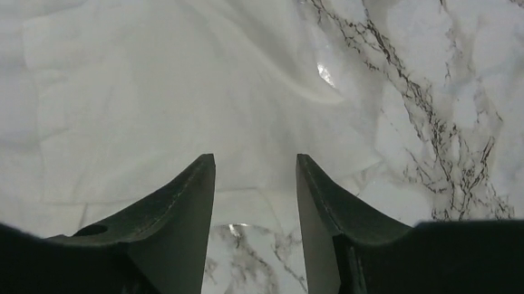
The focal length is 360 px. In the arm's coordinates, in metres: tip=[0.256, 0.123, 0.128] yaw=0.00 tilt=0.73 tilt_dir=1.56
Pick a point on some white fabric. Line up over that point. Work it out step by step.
White fabric: at (167, 45)
Going straight down, the gripper lands at: (258, 121)
Gap right in the image ≈ -0.063 m
Gap up in the image ≈ 0.055 m
Image right, in the arm's axes = (cos(yaw), sin(yaw)) = (cos(0.00), sin(0.00)) = (1.000, 0.000)
Image up, in the arm's axes = (-sin(yaw), cos(yaw)) = (0.000, 1.000)
Move = gap right · image right + gap up · image up = -0.063 · (1.000, 0.000) + 0.055 · (0.000, 1.000) = (-0.063, 0.055) m
Goal = tip + move = (0.256, 0.123) + (-0.063, 0.055) = (0.193, 0.178) m
Length of the move = √((-0.063)² + 0.055²) = 0.084 m
Lined up before moving (within 0.02 m)? 0.084 ≥ 0.02, so no
